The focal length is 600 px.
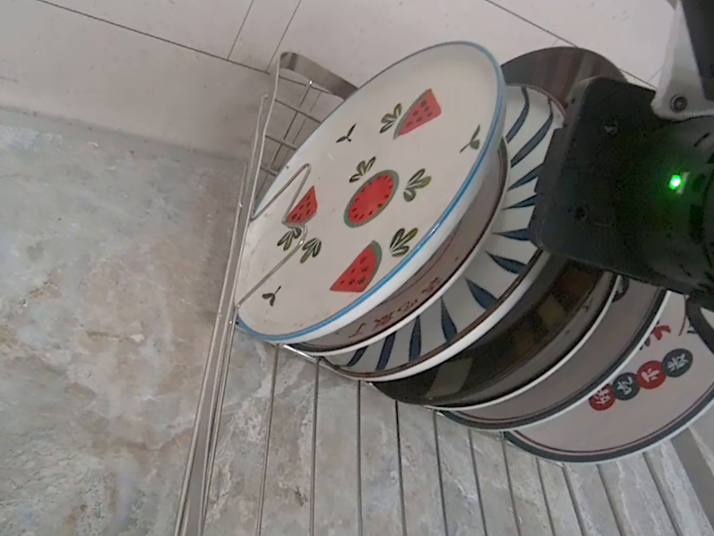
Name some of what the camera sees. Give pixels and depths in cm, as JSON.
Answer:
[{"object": "plates", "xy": [375, 187], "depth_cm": 36.7}]

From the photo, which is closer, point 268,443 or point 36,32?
point 268,443

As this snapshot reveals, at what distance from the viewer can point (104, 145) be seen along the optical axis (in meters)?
0.436

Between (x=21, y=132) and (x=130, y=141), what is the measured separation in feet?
0.295

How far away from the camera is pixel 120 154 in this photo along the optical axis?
0.441 m

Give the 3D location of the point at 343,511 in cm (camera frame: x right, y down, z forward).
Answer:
(-1.1, 13.4, 35.8)

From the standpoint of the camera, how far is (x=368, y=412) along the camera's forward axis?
0.420 metres

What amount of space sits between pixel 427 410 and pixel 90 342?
0.247m

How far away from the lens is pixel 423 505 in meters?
0.397

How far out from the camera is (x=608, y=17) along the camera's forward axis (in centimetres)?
62.1

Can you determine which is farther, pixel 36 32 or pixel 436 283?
pixel 36 32

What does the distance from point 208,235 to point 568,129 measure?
0.276 m

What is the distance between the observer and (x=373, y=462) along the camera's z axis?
39.5 centimetres

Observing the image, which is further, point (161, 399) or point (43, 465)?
point (161, 399)

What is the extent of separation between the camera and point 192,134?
51.8cm

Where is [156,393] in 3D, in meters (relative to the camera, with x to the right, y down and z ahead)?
(-0.116, 0.067, 0.331)

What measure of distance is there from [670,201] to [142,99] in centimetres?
40.0

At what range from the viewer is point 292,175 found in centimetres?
44.1
